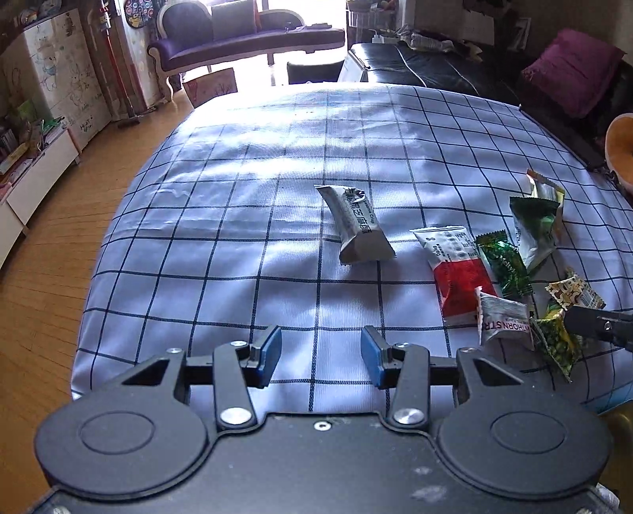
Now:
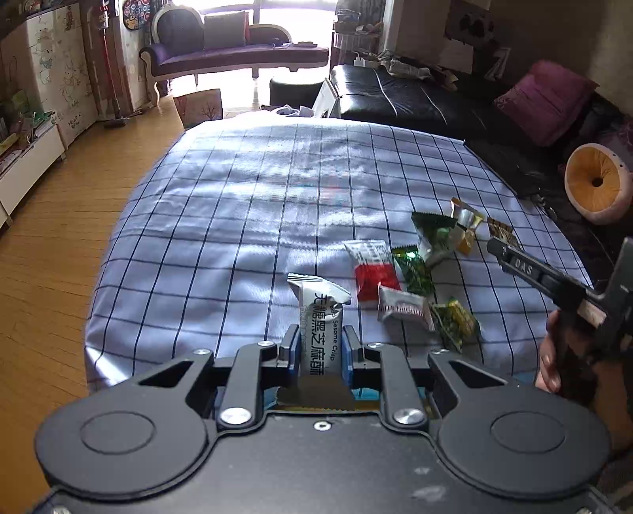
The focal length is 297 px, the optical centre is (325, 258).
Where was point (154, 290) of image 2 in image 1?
[150, 314]
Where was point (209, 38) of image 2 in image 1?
[218, 28]
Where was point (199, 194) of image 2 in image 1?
[208, 178]
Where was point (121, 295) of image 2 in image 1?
[109, 322]
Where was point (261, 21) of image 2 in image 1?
[271, 7]
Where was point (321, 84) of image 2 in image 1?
[342, 62]
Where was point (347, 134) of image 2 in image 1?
[391, 97]
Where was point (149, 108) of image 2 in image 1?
[163, 104]
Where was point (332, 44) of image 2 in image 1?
[348, 24]
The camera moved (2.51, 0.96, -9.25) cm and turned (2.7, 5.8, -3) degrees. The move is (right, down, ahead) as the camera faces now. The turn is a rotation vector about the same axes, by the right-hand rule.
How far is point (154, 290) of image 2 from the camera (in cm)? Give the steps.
Same point in image 1: (150, 314)
Lens distortion: too large to triangulate
Depth by eye: about 26.2 cm
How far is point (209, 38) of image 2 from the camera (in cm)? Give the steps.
Same point in image 1: (218, 28)
Lens distortion: too large to triangulate
Depth by eye: about 199.6 cm
